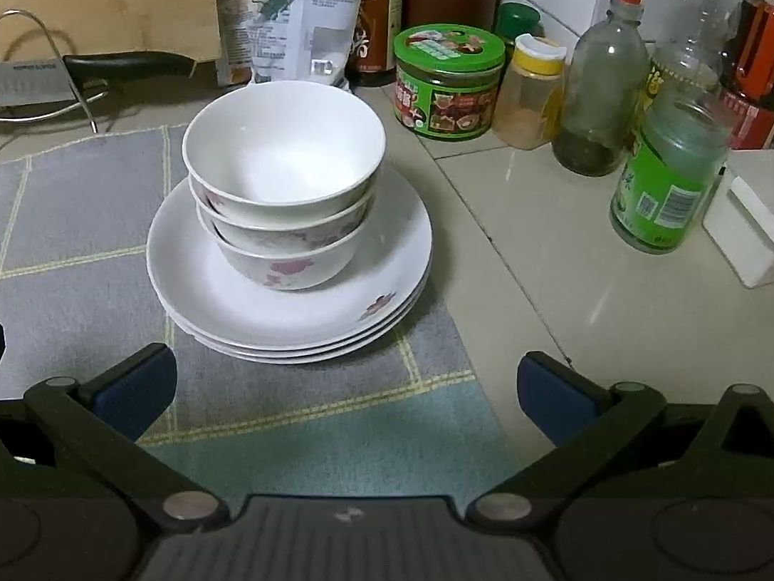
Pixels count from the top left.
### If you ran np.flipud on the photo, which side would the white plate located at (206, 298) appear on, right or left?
left

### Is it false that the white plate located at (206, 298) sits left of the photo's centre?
no

